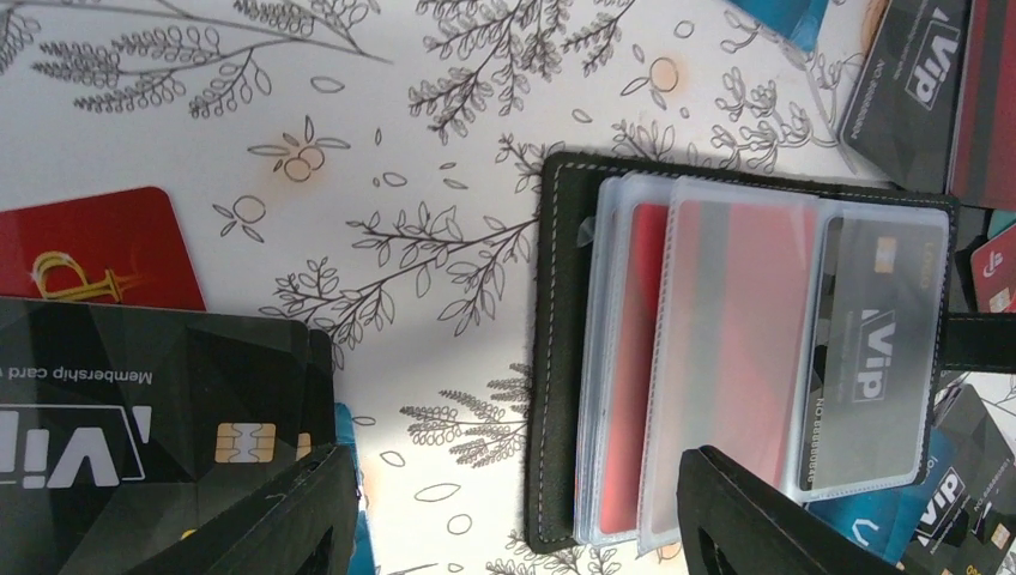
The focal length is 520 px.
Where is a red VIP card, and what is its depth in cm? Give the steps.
Position in the image: (94, 248)
Edge pixels: (102, 195), (102, 302)
Apparent size = 302 − 195 = 107 px
Actual size ≈ 2.0 cm
Depth = focal length × actual size ÷ apparent size = 520 × 2.0 ÷ 107 = 9.7 cm
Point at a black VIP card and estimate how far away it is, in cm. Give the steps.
Position in the image: (883, 256)
Edge pixels: (860, 487), (886, 220)
Apparent size = √((886 − 860)² + (487 − 220)²) = 268 px
Actual size ≈ 8.6 cm
Depth = focal length × actual size ÷ apparent size = 520 × 8.6 ÷ 268 = 16.7 cm
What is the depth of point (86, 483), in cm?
9.9
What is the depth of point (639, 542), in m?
0.136
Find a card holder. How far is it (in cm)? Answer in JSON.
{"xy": [576, 173], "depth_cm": 13.1}
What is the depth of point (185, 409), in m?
0.103
